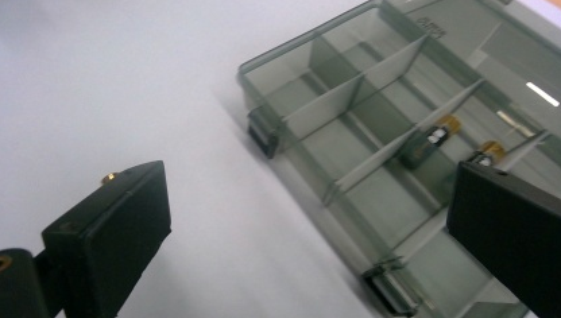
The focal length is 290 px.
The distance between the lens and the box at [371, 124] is 8.2 in.
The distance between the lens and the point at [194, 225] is 7.2 in.
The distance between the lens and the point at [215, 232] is 7.2 in.
